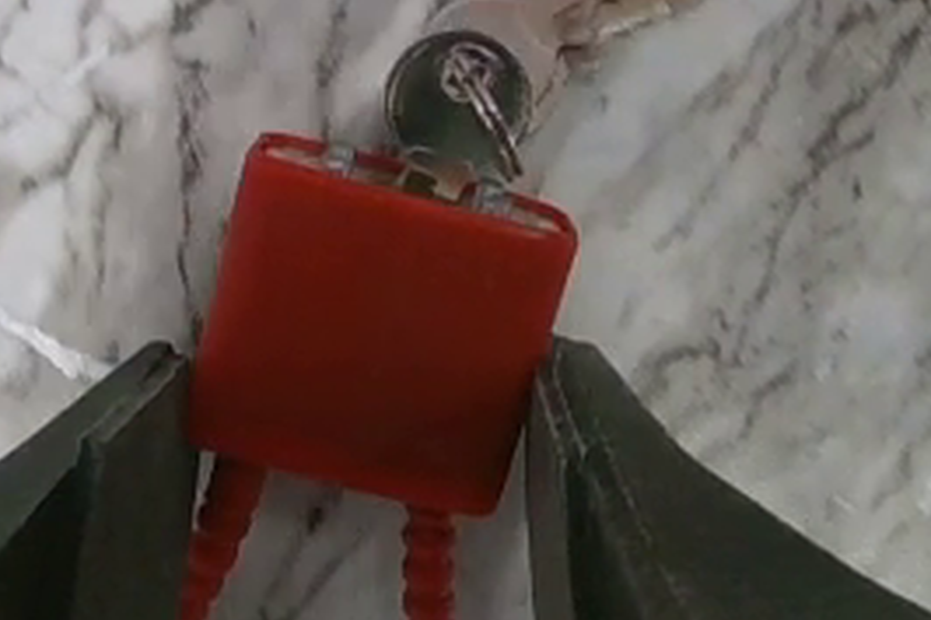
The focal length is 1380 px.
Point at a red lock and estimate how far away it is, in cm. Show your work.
Location: (379, 334)
Edges: (220, 284), (538, 367)
Span in the image = sqrt((538 - 220)**2 + (367 - 284)**2) = 329 px
Actual span ~ 3.2 cm
Depth = focal length * actual span / span in the image = 1380 * 3.2 / 329 = 13.4 cm
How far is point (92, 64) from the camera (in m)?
0.150
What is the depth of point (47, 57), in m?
0.150
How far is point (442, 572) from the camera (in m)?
0.147
